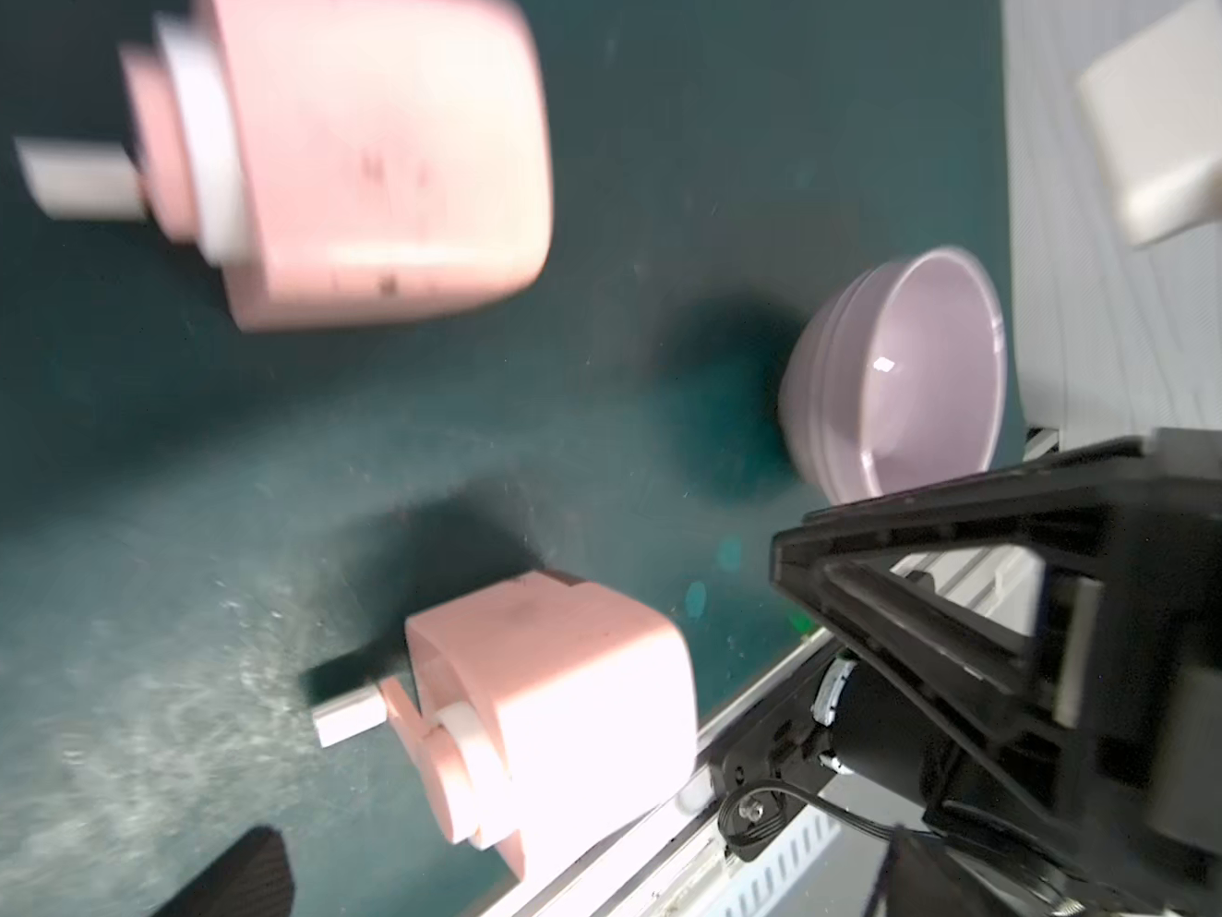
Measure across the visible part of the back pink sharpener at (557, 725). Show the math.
Physical span ≈ 8.1 cm
Edges: (492, 586), (609, 834)
Span in the image = sqrt((609 - 492)^2 + (834 - 586)^2) = 274 px
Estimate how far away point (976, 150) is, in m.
0.376
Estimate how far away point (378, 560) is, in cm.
20.1
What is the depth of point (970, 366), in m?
0.296
